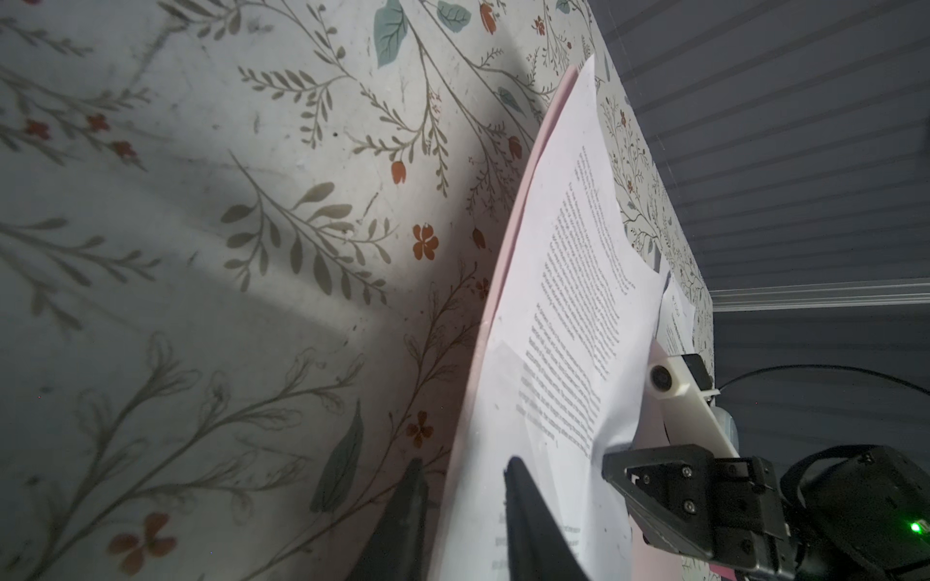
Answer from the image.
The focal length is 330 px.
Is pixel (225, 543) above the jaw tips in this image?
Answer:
No.
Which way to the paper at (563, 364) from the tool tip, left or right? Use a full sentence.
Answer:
The paper at (563, 364) is positioned to the gripper's right.
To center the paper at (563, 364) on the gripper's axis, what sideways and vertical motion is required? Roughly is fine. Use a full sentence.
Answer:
To center the paper at (563, 364) on the tool axis, the gripper moves 6cm to the right and 3cm down.
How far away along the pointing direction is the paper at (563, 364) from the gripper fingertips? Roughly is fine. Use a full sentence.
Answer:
In the gripper's forward direction, the gap from the tips to the paper at (563, 364) measures 9cm.
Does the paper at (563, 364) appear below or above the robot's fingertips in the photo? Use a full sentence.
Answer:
The paper at (563, 364) appears above the robot's fingertips in the photo.
